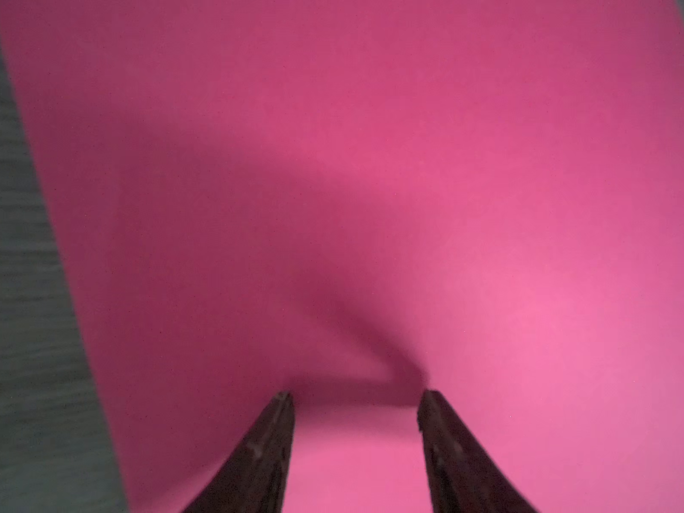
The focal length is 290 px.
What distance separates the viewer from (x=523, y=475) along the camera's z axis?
0.099 metres

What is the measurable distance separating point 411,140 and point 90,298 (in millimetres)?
89

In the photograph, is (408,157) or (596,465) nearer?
(408,157)

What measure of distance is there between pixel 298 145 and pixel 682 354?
0.500 ft

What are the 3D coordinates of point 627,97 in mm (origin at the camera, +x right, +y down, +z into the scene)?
(92, -48, 88)

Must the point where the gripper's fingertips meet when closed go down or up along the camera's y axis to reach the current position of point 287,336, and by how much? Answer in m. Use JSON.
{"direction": "up", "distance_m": 0.026}

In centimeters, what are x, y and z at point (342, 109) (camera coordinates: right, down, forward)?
(0.0, -3.5, 7.2)

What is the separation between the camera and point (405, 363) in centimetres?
9.4

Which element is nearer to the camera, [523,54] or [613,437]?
[523,54]

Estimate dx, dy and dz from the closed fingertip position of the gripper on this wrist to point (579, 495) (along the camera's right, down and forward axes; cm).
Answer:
(8.1, 3.2, 0.5)

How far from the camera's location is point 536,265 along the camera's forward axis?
0.289 feet

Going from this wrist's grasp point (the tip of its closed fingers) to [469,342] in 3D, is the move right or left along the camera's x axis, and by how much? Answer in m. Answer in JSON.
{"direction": "right", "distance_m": 0.039}

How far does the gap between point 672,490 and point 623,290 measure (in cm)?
8.5

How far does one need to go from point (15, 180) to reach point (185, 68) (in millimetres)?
44

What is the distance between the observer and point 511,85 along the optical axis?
0.079 meters

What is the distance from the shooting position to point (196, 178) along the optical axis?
0.071m

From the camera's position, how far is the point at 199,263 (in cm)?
7.6

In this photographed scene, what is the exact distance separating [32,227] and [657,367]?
0.629ft

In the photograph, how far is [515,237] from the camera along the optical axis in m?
0.086

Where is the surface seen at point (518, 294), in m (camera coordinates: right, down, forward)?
(0.056, 0.011, 0.089)

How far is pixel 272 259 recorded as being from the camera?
0.080 metres

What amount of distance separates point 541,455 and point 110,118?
6.18 inches

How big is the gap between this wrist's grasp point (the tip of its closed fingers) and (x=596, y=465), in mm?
90

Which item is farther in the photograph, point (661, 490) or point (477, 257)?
point (661, 490)

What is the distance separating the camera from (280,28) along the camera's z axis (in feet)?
0.219
